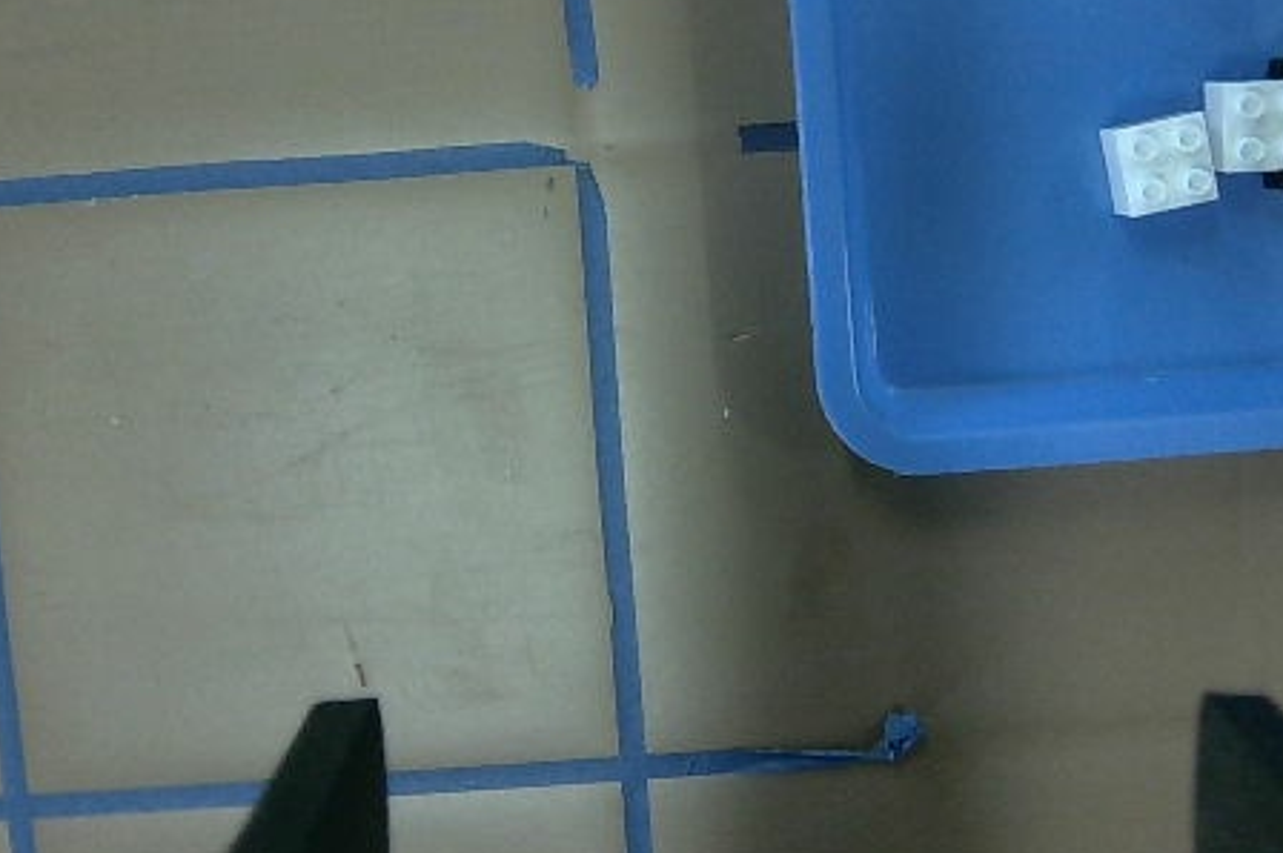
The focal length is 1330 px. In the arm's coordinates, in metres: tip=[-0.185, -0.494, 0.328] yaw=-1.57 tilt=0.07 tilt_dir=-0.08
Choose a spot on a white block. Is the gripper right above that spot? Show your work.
White block: pixel (1161, 170)
Where the gripper would land: (731, 343)
Error right in the picture: about 0.154 m
Error up in the picture: about 0.062 m
Picture right, in the arm's axes = (cos(yaw), sin(yaw)) = (cos(-1.57), sin(-1.57)) = (0.001, -1.000)
Picture up, in the arm's axes = (-sin(yaw), cos(yaw)) = (1.000, 0.001)
Move = error right * picture right + error up * picture up = 0.154 * (0.001, -1.000) + 0.062 * (1.000, 0.001) = (0.062, -0.154) m
Goal = tip + move = (-0.185, -0.494) + (0.062, -0.154) = (-0.123, -0.648) m
Length of the move = sqrt(0.062^2 + (-0.154)^2) = 0.166 m
Lined up (within 0.02 m)? 0.166 >= 0.02, so no
